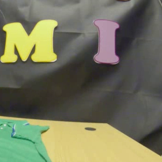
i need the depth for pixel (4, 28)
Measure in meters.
0.824 meters
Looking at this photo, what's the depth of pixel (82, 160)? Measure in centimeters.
33.9 centimeters
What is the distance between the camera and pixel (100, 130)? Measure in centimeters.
65.7 centimeters
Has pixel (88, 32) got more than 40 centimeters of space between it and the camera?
Yes
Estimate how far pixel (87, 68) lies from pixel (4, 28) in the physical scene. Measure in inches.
23.6 inches
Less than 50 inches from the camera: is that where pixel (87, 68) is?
Yes
